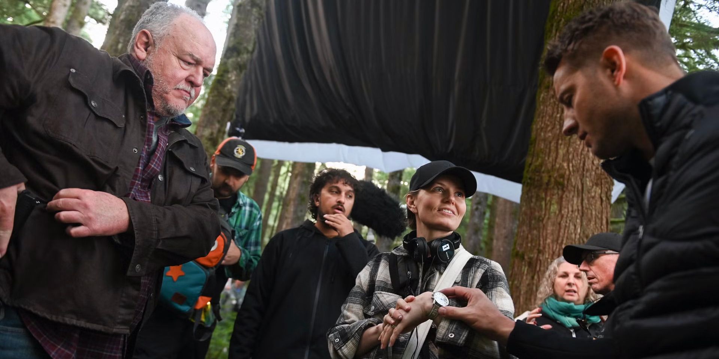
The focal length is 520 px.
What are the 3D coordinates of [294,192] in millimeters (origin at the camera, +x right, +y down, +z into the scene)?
(-2058, 424, 16641)

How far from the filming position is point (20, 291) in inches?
75.2

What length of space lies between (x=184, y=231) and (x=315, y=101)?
4.44 metres

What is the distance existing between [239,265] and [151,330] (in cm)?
88

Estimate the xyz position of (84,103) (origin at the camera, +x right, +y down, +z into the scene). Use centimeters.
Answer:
(-112, -31, 213)

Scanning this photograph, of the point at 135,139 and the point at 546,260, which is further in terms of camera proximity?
the point at 546,260

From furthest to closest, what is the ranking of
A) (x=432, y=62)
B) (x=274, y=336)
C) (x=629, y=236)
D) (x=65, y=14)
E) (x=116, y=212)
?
(x=65, y=14) > (x=432, y=62) > (x=274, y=336) > (x=116, y=212) > (x=629, y=236)

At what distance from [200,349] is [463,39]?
4089 millimetres

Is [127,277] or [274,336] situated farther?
[274,336]

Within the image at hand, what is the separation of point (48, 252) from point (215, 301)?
2.18 metres

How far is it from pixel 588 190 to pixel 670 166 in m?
3.41

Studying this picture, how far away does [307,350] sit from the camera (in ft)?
12.0

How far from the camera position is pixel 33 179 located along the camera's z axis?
2010 millimetres

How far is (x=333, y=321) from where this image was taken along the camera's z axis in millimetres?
3746

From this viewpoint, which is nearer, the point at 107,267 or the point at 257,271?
the point at 107,267

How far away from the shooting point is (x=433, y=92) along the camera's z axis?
5.99 m

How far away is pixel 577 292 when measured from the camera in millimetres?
3625

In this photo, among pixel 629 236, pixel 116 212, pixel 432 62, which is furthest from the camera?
pixel 432 62

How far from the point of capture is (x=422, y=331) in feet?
7.98

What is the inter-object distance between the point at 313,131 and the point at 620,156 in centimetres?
549

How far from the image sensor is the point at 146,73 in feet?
8.00

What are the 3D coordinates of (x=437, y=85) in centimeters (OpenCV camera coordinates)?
(89, -108, 597)

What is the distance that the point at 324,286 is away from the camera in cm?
387
